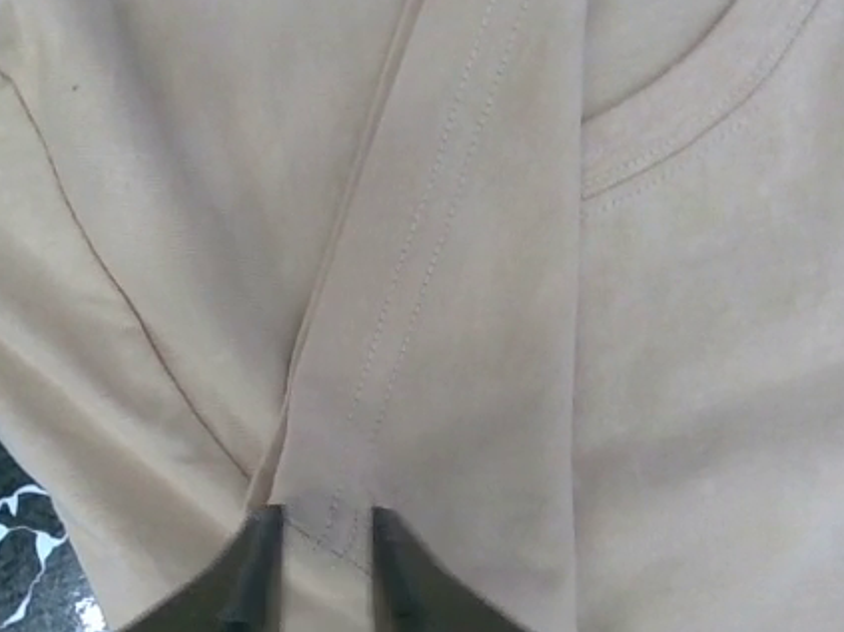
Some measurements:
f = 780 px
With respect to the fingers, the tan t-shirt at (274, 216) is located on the left.
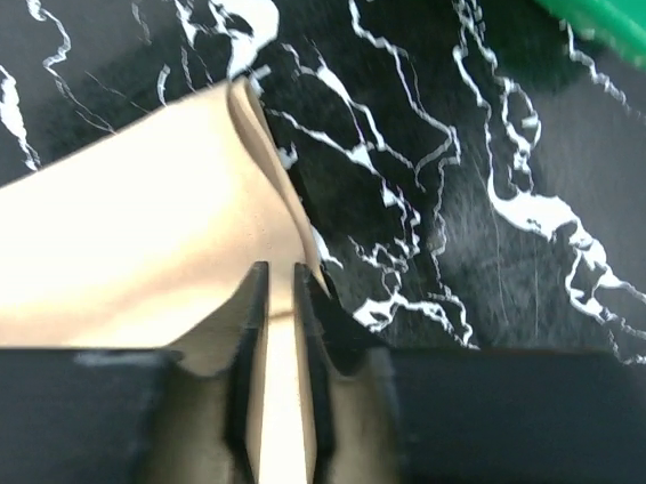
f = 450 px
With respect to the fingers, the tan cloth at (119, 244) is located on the left.
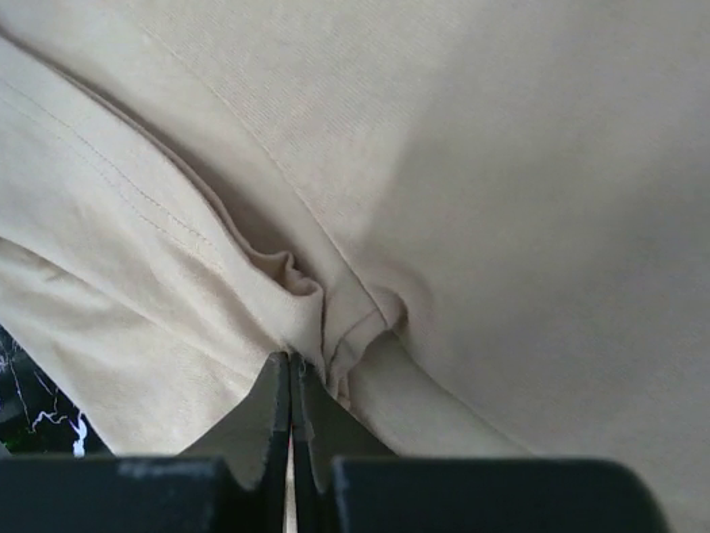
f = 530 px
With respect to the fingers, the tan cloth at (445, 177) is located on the right.
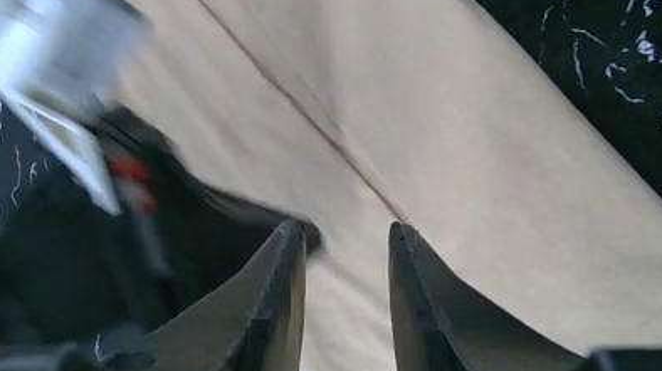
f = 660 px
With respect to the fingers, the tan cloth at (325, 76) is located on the left.
